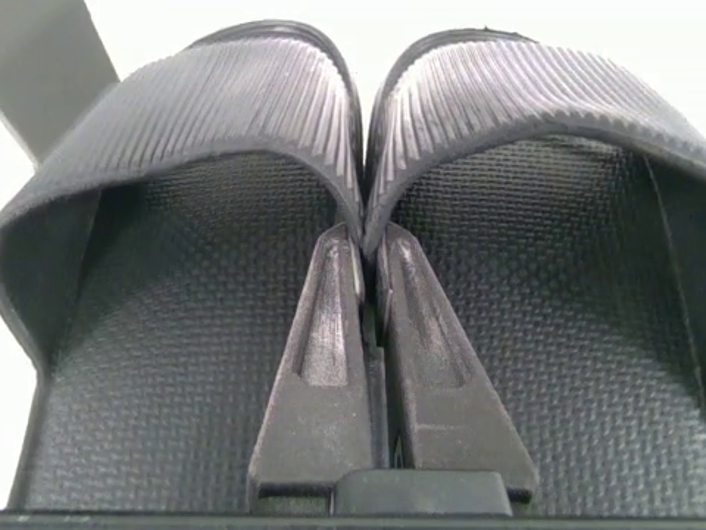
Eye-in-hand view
| depth reading for the surface at (158, 315) (meters) | 0.127 |
| measured depth of the surface at (624, 359) (meters) | 0.131 |
| lens-to-surface at (494, 311) distance (meters) | 0.132 |
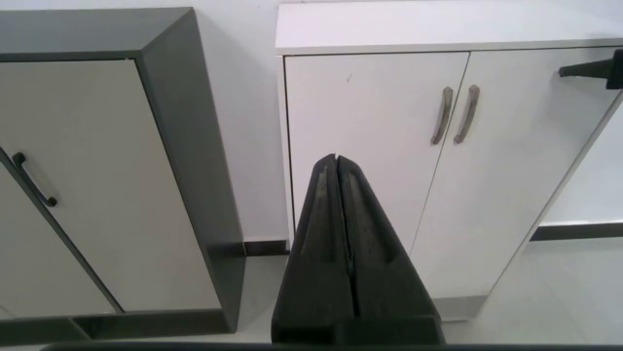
| depth reading for the white cabinet @ (419, 39) (meters) | 0.387 |
| measured depth of the surface at (498, 238) (meters) | 0.629 |
| lens-to-surface at (448, 174) distance (meters) | 0.514 |
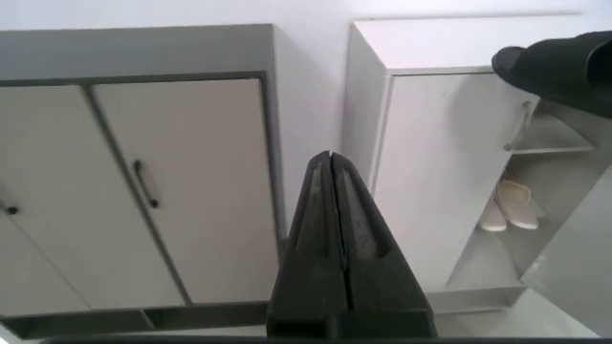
| depth reading for the surface at (53, 100) (meters) | 0.421 |
| measured depth of the black slippers @ (563, 58) (meters) | 0.270 |
| lens-to-surface at (242, 314) distance (meters) | 0.856 |
